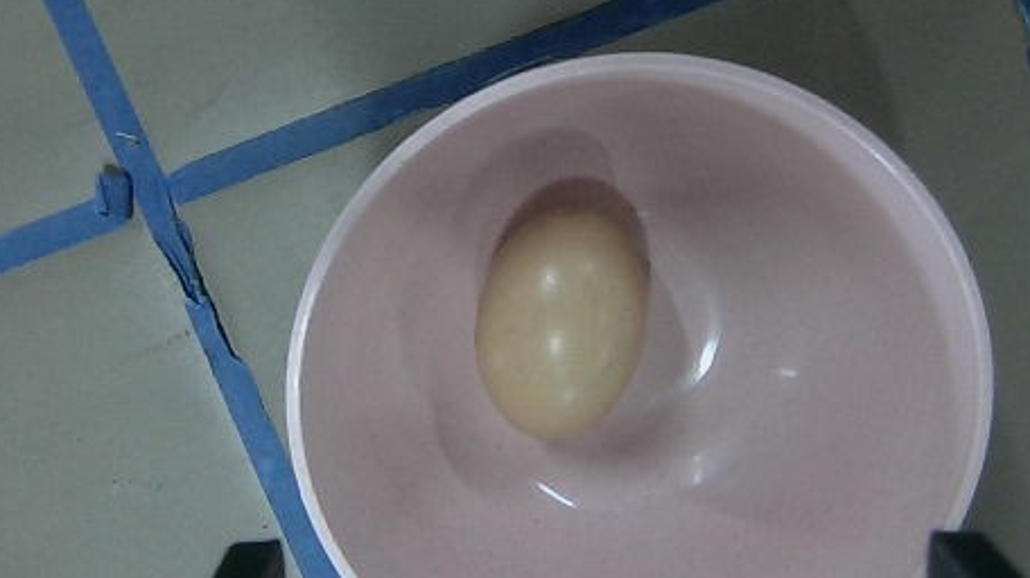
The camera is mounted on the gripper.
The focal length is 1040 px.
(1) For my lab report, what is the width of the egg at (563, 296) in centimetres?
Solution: 4.2
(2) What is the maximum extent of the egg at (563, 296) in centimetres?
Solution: 5.9
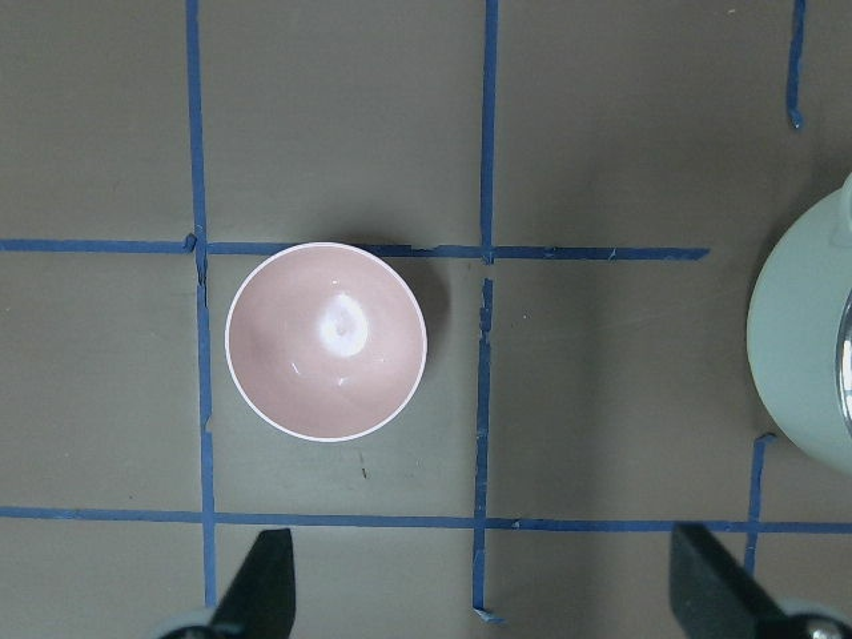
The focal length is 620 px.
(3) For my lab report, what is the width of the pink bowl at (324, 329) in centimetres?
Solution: 15.2
